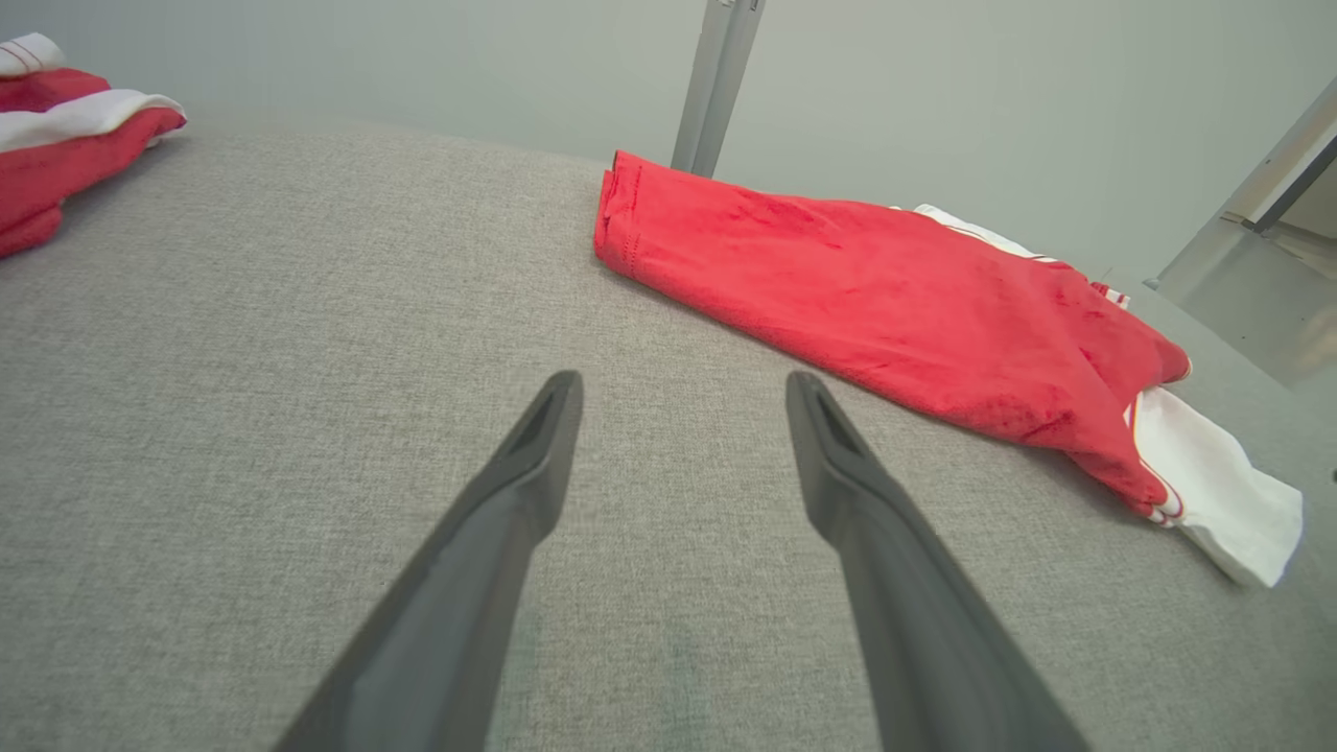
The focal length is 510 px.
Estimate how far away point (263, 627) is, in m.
0.13
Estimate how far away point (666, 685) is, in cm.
14.5
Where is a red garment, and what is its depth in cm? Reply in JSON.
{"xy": [977, 332], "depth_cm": 27.6}
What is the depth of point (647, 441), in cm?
19.9
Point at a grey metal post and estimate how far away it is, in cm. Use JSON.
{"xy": [712, 126], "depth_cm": 68.4}
